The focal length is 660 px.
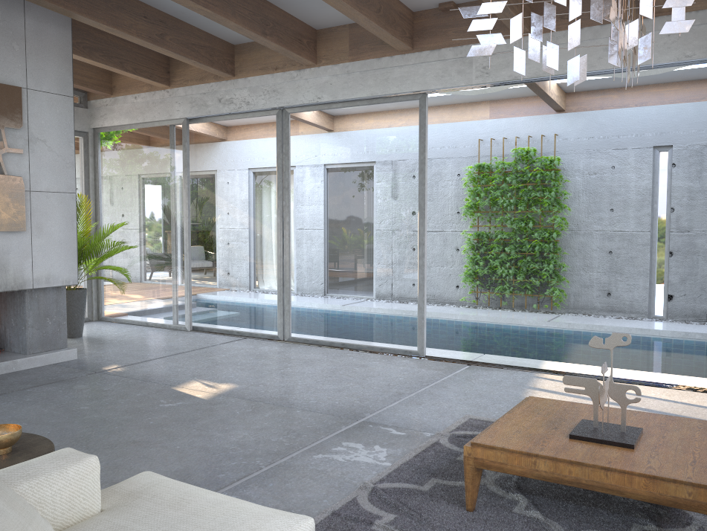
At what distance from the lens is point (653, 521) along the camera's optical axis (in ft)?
10.2

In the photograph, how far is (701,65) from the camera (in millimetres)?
8661

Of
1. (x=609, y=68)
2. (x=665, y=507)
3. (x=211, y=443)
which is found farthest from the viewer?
(x=609, y=68)

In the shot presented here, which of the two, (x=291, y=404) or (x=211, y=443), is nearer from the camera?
(x=211, y=443)

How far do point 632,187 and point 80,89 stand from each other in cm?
800

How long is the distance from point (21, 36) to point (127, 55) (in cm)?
172

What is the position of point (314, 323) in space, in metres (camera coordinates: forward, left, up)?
(7.63, 0.45, -0.67)

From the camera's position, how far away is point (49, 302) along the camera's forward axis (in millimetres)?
6655

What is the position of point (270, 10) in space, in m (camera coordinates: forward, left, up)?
(6.50, 0.82, 2.52)

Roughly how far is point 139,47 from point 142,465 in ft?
18.9

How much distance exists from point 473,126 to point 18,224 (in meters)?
7.17

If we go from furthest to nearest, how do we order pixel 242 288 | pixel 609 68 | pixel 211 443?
pixel 242 288 > pixel 609 68 > pixel 211 443

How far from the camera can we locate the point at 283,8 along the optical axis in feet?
21.8

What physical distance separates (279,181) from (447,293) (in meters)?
4.48

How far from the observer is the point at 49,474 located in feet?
7.87

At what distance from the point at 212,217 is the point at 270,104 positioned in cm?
167

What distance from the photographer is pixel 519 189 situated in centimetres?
1048

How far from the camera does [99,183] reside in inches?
366

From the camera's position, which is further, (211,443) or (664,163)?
(664,163)

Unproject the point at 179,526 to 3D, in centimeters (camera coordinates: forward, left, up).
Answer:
(239, 63, -95)

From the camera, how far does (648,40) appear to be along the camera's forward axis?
2.38m

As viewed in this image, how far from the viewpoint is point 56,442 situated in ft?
13.9
